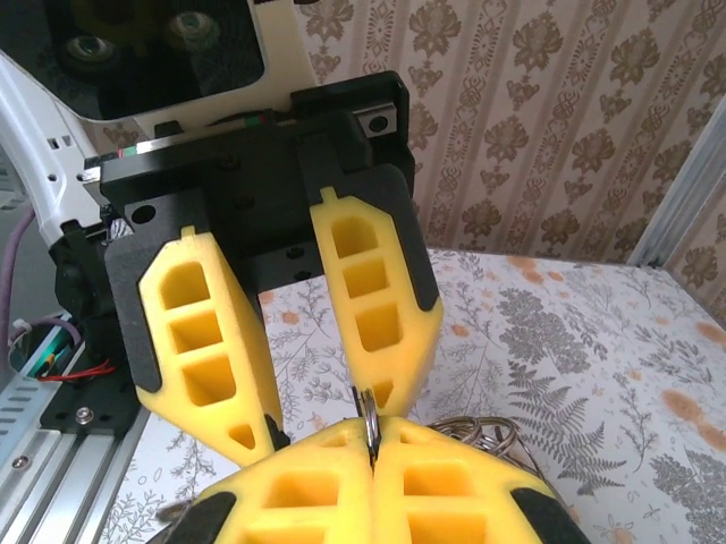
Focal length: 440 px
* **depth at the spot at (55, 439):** 360 mm
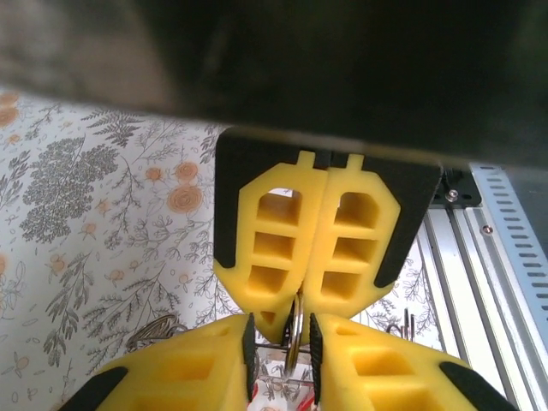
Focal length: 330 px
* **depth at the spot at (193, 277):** 329 mm
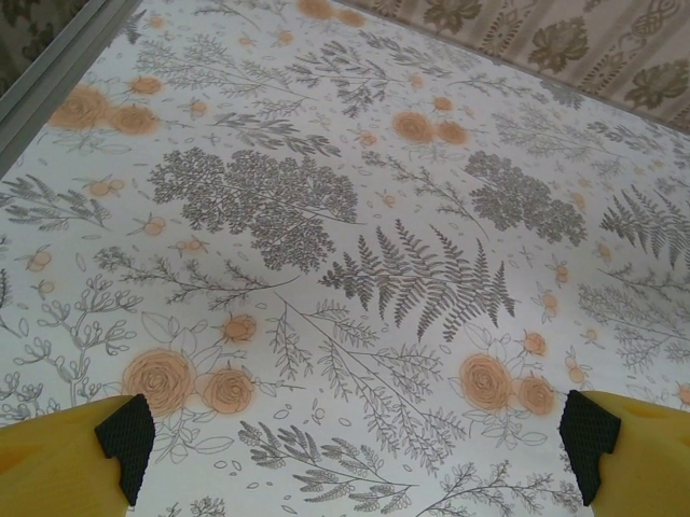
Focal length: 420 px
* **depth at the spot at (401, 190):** 361 mm
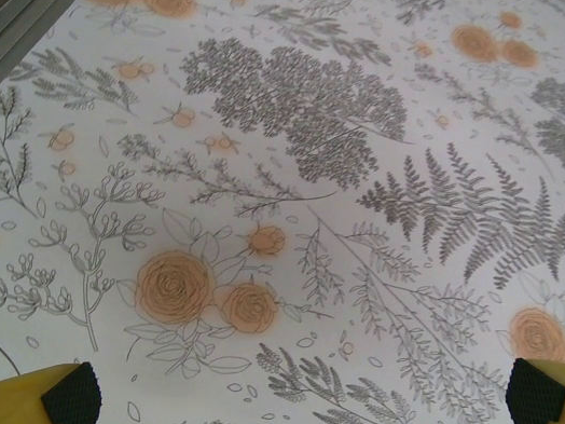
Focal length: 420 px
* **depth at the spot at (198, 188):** 246 mm
